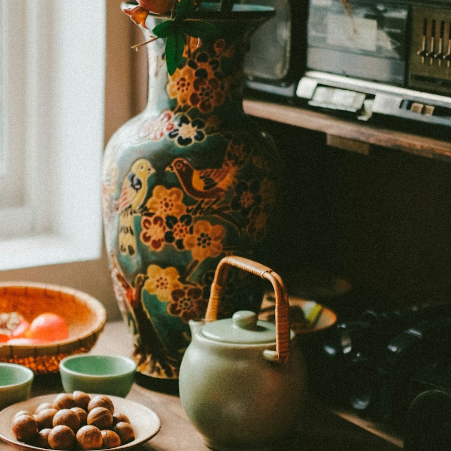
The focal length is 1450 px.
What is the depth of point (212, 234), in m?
1.504
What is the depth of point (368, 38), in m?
1.521
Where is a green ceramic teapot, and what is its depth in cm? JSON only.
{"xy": [242, 371], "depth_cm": 138.6}
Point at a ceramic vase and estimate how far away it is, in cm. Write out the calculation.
Pixel: (185, 194)
Endpoints: (153, 376), (218, 15)
Apparent size = sqrt((218 - 153)^2 + (376 - 15)^2) = 367 px
Actual size: about 38.4 cm
Distance = focal length * actual size / apparent size = 1450 * 38.4 / 367 = 151.7 cm
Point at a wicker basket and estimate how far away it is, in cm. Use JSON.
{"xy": [26, 301], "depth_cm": 170.6}
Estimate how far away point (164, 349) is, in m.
1.579
